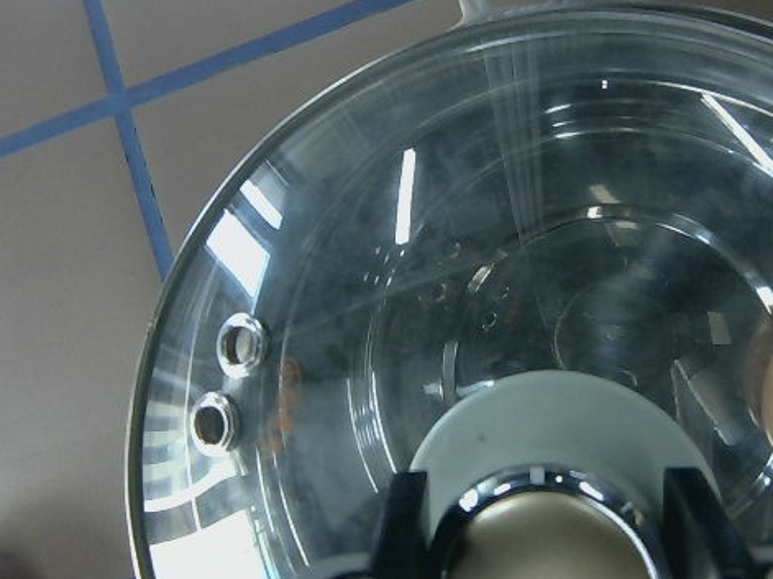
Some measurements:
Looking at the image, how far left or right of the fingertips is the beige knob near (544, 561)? 0.2 cm to the left.
